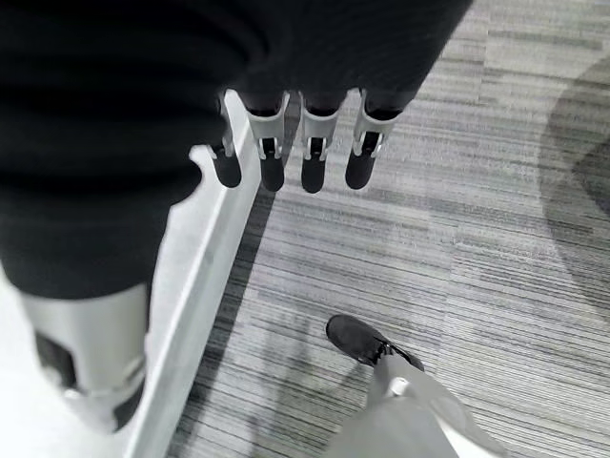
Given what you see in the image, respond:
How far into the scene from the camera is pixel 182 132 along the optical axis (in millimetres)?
60

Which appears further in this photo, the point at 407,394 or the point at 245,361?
the point at 245,361

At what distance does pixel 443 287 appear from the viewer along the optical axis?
554 millimetres

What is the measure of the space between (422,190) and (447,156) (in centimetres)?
9.3

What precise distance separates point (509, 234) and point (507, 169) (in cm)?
13.6

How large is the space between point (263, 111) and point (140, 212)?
7.8 centimetres

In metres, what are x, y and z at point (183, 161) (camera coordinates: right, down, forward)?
(-0.023, -0.017, 0.064)

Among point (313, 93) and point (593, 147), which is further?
point (593, 147)

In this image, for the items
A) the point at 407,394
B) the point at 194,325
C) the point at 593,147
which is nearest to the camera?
the point at 407,394

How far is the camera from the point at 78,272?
0.066 meters

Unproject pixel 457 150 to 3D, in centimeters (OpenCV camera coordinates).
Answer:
(34.4, -19.3, 62.5)

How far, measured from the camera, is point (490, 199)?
58.5cm

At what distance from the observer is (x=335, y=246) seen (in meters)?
0.609

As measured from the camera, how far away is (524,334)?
1.685 ft

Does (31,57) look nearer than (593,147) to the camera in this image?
Yes

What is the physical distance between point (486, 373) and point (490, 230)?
0.255 m

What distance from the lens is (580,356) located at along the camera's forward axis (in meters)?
0.491

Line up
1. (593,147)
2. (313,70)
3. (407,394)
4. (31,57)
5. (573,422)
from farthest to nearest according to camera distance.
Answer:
(593,147) → (573,422) → (407,394) → (313,70) → (31,57)

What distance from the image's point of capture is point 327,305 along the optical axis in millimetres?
578

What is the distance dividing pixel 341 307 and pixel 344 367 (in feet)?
0.347

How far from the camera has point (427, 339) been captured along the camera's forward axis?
0.535 m

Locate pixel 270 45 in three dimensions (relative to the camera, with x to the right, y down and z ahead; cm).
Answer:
(-0.4, -4.0, 6.2)

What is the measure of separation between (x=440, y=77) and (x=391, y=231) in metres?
0.383
